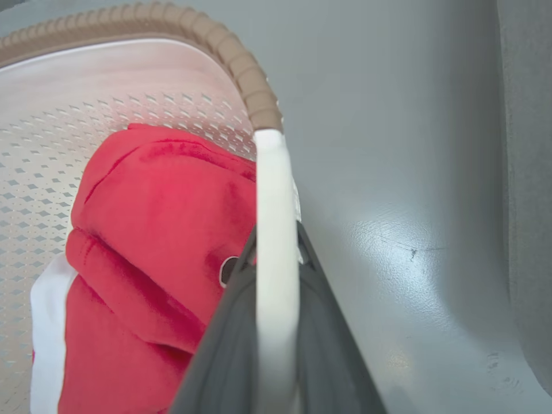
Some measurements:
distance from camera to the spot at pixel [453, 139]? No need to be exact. 0.25 meters
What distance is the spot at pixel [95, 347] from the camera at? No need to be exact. 0.17 meters
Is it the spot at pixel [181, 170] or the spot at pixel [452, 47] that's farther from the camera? The spot at pixel [452, 47]
